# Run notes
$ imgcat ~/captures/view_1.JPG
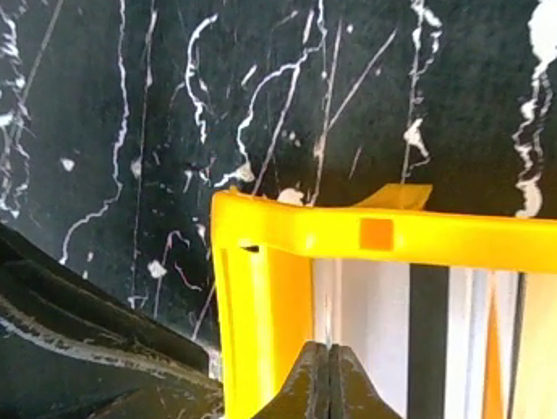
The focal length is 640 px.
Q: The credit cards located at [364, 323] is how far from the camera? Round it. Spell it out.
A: Twenty centimetres.
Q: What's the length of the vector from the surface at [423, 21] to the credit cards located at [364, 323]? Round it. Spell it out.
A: Nine centimetres.
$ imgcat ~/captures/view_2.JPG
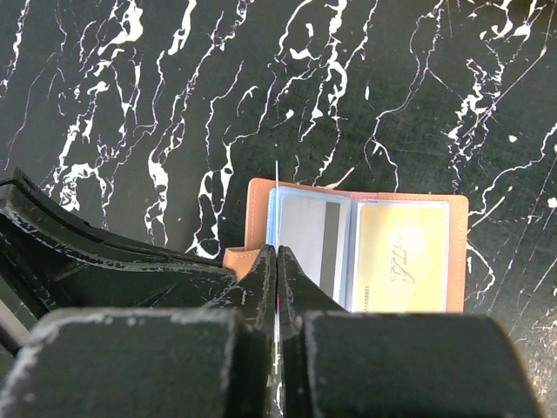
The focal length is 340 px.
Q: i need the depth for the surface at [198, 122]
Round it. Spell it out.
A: Twenty-eight centimetres.
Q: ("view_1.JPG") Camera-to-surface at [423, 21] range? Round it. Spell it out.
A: Twenty centimetres.
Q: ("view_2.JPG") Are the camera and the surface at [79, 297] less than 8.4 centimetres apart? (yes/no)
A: No.
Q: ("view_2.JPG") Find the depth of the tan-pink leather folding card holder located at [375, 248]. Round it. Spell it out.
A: Twenty-three centimetres.
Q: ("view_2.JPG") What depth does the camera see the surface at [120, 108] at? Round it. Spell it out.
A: Thirty centimetres.
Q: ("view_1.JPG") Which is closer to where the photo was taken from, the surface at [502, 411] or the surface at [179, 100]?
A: The surface at [502, 411].
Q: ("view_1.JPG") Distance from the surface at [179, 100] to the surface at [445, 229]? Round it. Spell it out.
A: Twelve centimetres.
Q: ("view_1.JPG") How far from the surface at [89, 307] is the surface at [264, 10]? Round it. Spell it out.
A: Eleven centimetres.
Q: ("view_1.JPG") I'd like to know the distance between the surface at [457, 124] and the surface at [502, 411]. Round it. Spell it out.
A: Nine centimetres.
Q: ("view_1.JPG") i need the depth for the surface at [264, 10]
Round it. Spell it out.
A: Twenty-one centimetres.
